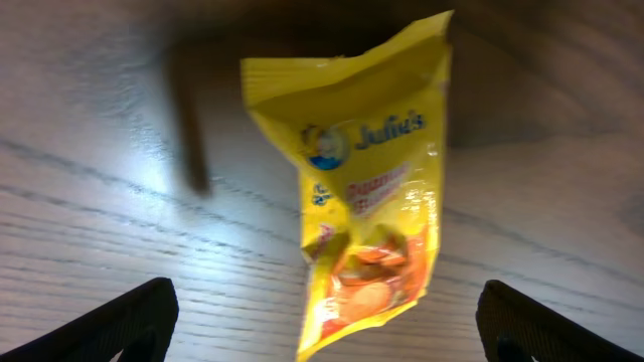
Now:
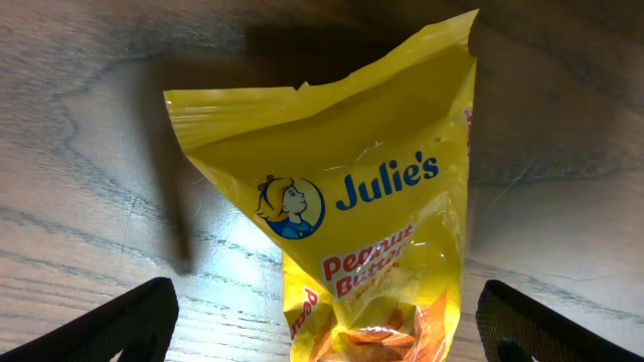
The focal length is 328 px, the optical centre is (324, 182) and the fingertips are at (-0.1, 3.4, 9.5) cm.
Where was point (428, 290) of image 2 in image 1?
[414, 223]
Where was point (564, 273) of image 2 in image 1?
[511, 217]
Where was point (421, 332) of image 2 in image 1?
[409, 257]
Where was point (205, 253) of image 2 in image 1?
[219, 196]
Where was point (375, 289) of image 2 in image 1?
[379, 215]
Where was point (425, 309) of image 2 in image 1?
[412, 239]
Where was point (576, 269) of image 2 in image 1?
[518, 214]
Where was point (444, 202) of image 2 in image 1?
[427, 149]
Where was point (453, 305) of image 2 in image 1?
[432, 236]
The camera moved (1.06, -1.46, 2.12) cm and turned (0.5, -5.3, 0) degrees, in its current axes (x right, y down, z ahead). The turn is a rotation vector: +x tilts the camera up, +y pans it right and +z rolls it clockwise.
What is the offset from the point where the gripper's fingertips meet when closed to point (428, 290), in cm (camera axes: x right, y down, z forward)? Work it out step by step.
In image 1: (414, 223)
Lens distortion: small
With the camera's turn undone = (414, 223) rotated by (-0.5, 5.3, 0) degrees = (448, 227)
Disparity in y = 227 − 290 = -63 px
Pixels from centre = 227 − 182 = 45 px
Depth = (focal length × move down − pixels from centre × move ahead) / disparity = (328 × (-1.46) − 45 × 2.12) / (-63) = (-478.88 − 95.4) / (-63) = -574.28 / (-63) = 9.1 cm
Right of the camera = (x − centre x) × depth / focal length = (428 − 324) × 9.1 / 328 = 2.9 cm
Down from the camera = (y − centre y) × depth / focal length = (290 − 182) × 9.1 / 328 = 3.0 cm
Offset = (right, down, depth) − fingertips = (2.9, 3.0, 9.1) − (-0.1, 3.4, 9.5) = (3.0, -0.4, -0.4) cm
If I closed now, would that point be between the fingertips? maybe
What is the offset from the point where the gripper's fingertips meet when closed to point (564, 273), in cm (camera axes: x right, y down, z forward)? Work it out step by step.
In image 1: (511, 217)
Lens distortion: small
With the camera's turn undone = (511, 217) rotated by (-0.5, 5.3, 0) degrees = (554, 222)
Disparity in y = 222 − 273 = -51 px
Pixels from centre = 222 − 182 = 40 px
Depth = (focal length × move down − pixels from centre × move ahead) / disparity = (328 × (-1.46) − 40 × 2.12) / (-51) = (-478.88 − 84.8) / (-51) = -563.68 / (-51) = 11.1 cm
Right of the camera = (x − centre x) × depth / focal length = (564 − 324) × 11.1 / 328 = 8.1 cm
Down from the camera = (y − centre y) × depth / focal length = (273 − 182) × 11.1 / 328 = 3.1 cm
Offset = (right, down, depth) − fingertips = (8.1, 3.1, 11.1) − (-0.1, 3.4, 9.5) = (8.2, -0.3, 1.6) cm
If I closed now, would that point be between the fingertips? no
